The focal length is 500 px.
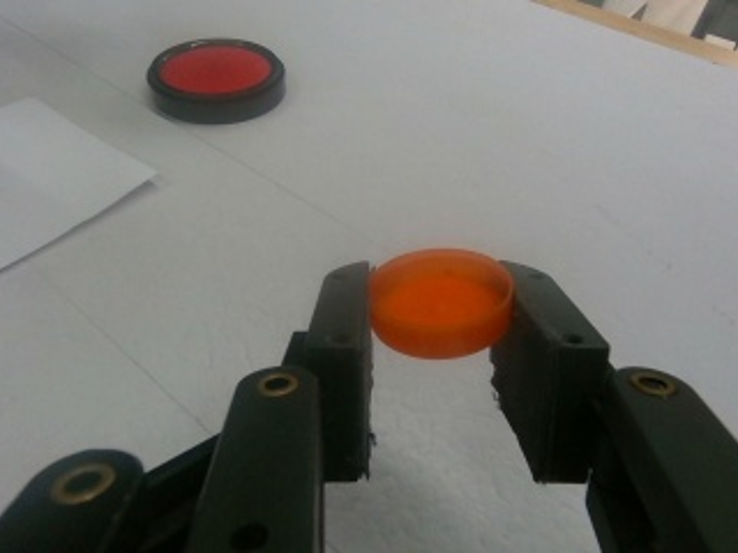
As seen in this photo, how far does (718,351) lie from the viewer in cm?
17.0

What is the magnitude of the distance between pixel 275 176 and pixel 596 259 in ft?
0.460

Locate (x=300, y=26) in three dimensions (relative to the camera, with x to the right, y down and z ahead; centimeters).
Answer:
(-4.4, -16.5, 33.0)

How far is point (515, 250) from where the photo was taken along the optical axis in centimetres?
20.0

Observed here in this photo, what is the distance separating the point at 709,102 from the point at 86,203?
0.338 metres

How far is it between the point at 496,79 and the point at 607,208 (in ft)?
0.394

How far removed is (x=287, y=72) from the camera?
28.8 cm

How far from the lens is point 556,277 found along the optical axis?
7.47 inches

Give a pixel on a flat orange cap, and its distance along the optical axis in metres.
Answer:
(439, 312), 0.079 metres

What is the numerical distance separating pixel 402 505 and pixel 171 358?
8.4 cm

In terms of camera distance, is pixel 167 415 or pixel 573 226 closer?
pixel 167 415

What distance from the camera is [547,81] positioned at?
298mm

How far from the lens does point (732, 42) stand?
138.8cm

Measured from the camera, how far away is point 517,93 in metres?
0.286

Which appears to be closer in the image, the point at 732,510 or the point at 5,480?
the point at 732,510

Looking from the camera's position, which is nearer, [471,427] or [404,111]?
[471,427]

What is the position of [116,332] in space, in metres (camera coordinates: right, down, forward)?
(-0.082, 0.018, 0.165)

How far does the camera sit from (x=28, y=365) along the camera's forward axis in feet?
0.512
